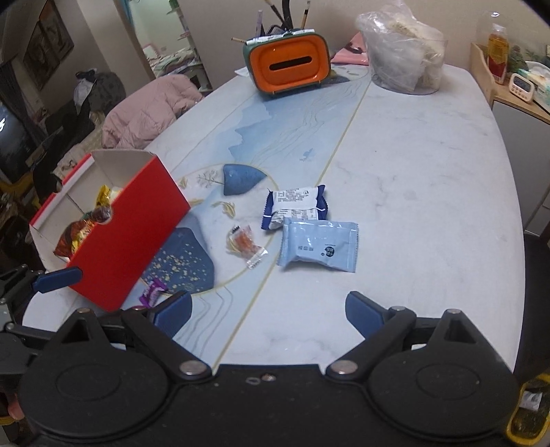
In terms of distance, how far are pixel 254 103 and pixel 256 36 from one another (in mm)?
183

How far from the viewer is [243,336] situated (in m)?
0.25

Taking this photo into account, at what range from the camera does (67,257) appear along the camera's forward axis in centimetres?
35.7

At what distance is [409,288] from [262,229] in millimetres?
192

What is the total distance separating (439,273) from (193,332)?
280 millimetres

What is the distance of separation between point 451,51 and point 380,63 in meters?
0.42

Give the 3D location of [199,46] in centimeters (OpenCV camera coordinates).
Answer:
(-36.4, -97.7, 103.2)

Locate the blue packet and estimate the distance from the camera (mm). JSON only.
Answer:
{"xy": [318, 246], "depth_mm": 273}

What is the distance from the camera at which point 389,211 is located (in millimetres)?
295

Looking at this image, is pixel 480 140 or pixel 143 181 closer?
pixel 143 181

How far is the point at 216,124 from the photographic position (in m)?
0.55

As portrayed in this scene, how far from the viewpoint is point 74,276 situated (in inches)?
8.11

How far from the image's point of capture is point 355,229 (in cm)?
28.4

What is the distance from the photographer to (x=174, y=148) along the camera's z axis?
53.4cm

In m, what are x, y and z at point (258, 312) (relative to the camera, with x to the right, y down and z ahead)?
(-0.012, 0.082, 0.264)

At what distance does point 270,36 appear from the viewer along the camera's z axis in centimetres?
46.5

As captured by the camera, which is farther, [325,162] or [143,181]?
[325,162]

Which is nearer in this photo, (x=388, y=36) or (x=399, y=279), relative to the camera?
(x=399, y=279)
